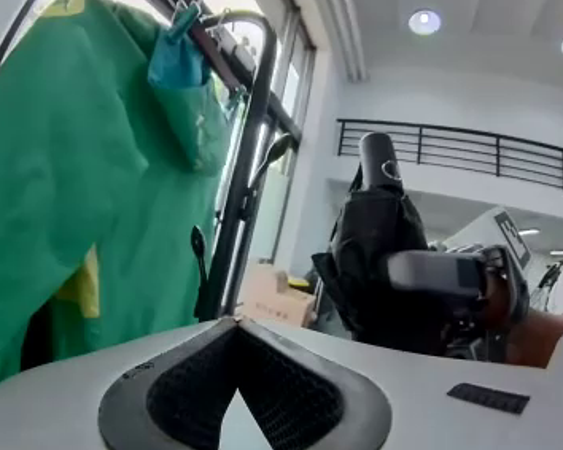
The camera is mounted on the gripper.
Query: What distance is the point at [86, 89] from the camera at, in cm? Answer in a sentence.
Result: The camera sees the point at [86, 89] at a depth of 14.0 cm.
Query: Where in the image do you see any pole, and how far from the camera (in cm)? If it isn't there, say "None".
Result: [247, 164], 28.4 cm
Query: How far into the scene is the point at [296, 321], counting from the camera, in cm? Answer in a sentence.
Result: The point at [296, 321] is at a depth of 252.6 cm.
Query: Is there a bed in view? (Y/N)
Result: N
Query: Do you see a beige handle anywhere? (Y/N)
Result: N
